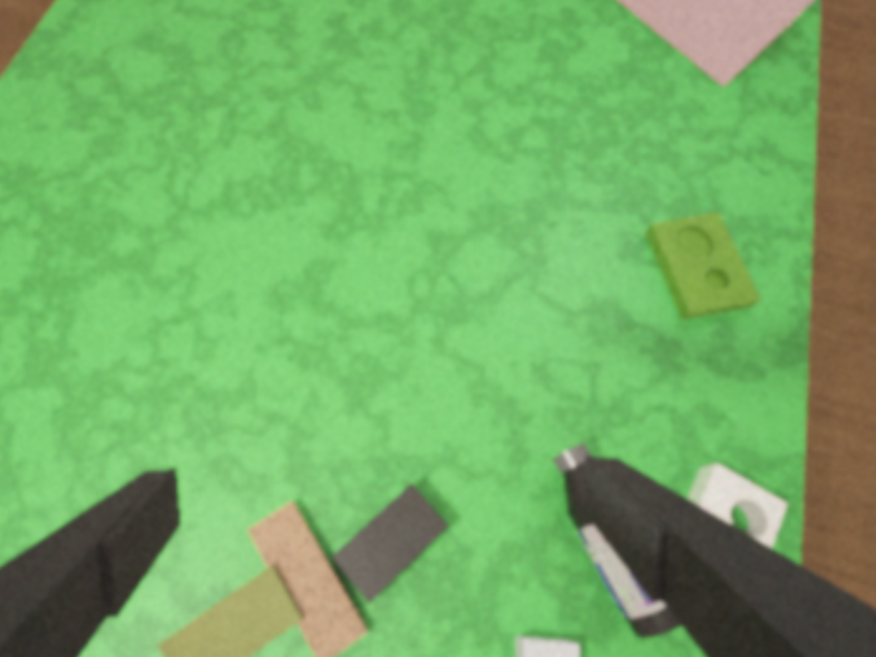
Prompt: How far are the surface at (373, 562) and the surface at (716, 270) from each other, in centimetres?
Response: 41.7 cm

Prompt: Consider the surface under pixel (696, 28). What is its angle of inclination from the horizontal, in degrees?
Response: 40 deg

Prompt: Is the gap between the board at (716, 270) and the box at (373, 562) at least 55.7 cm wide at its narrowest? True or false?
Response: false

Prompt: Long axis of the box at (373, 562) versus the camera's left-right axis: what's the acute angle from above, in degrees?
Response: 43 deg

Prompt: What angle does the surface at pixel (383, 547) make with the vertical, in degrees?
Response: 90 deg

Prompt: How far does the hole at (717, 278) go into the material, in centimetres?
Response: 1.0 cm

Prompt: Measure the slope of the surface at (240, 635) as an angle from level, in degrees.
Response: 10 deg

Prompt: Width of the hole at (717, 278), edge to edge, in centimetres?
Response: 2.3 cm

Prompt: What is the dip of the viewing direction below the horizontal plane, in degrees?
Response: 67 deg

